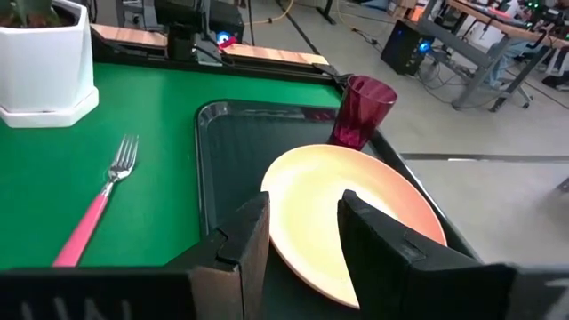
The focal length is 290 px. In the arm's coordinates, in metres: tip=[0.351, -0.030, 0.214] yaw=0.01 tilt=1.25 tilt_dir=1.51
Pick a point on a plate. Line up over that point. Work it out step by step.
Plate: pixel (313, 213)
Where the gripper would land: below the image
Offset right in the image ≈ 0.076 m
Offset up in the image ≈ 0.186 m
Image right, in the arm's axes = (cos(yaw), sin(yaw)) = (cos(0.01), sin(0.01)) = (1.000, 0.010)
Image up, in the arm's axes = (-sin(yaw), cos(yaw)) = (-0.010, 1.000)
Move = offset right × image right + offset up × image up = 0.076 × (1.000, 0.010) + 0.186 × (-0.010, 1.000) = (0.074, 0.187) m
Goal = tip + move = (0.351, -0.030) + (0.074, 0.187) = (0.425, 0.157) m
Length of the move = √(0.074² + 0.187²) = 0.201 m
Lined up before moving (within 0.02 m)? 0.201 ≥ 0.02, so no
